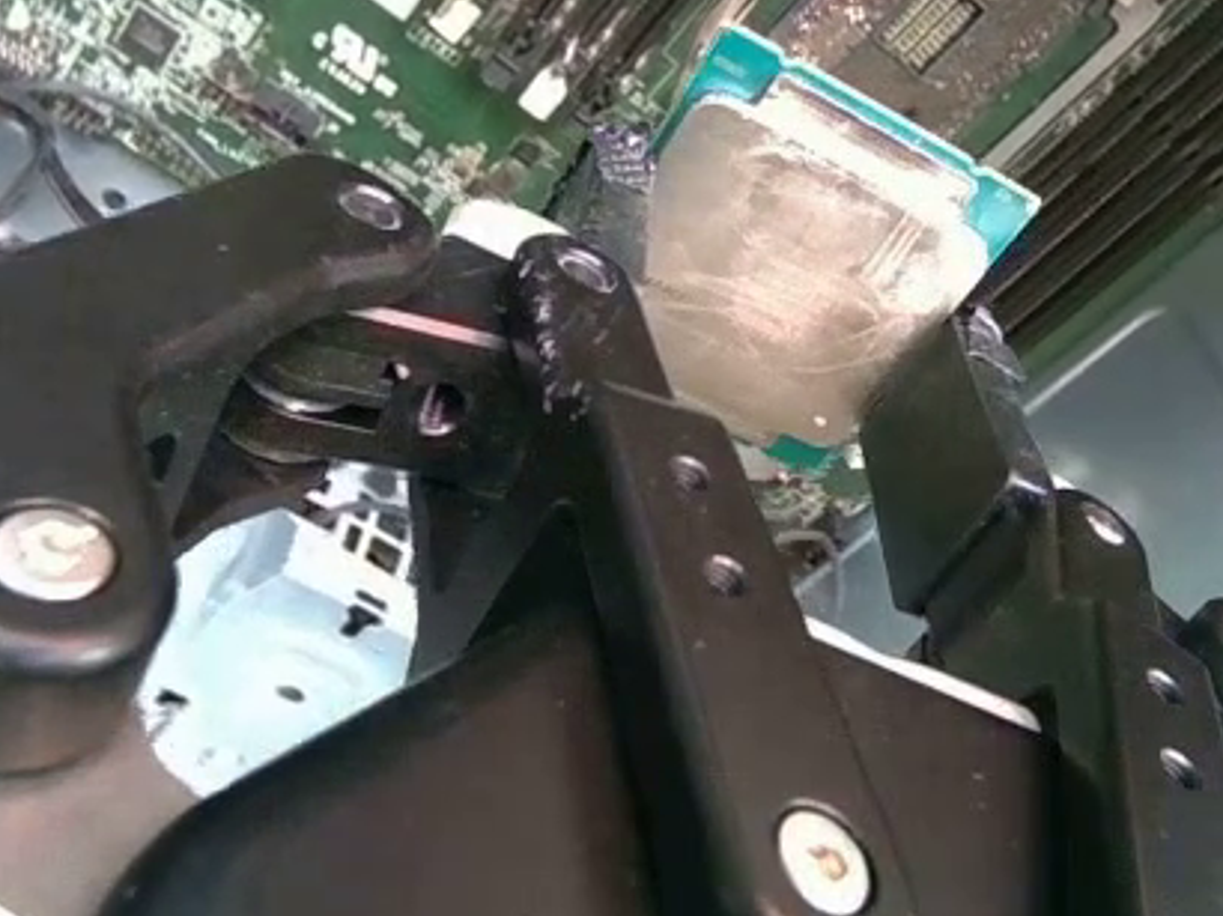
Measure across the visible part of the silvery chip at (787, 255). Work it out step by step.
Actual size ≈ 3.9 cm
Opposite edges: (655, 179), (918, 332)
Size in pixels = √((918 − 655)² + (332 − 179)²) = 304 px
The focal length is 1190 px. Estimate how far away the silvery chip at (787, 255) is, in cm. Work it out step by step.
Depth = focal length × actual size ÷ size in pixels = 1190 × 3.9 ÷ 304 = 15.3 cm
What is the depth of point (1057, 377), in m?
0.307
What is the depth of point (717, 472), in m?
0.089
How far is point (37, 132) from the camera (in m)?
0.273
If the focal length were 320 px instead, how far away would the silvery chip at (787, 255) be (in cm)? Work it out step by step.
Depth = focal length × actual size ÷ size in pixels = 320 × 3.9 ÷ 304 = 4.1 cm
